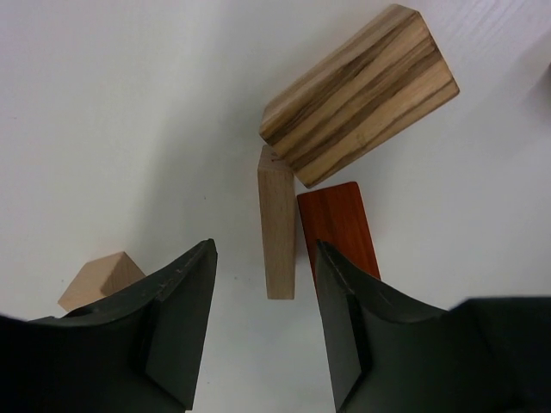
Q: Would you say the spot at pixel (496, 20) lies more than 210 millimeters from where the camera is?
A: No.
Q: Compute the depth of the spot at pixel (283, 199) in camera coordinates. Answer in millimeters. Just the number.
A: 137
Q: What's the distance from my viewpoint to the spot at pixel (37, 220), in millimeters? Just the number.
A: 183
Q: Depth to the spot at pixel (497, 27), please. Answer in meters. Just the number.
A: 0.119
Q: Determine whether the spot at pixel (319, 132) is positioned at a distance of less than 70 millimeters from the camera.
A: No.
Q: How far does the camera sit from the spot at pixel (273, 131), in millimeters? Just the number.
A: 116
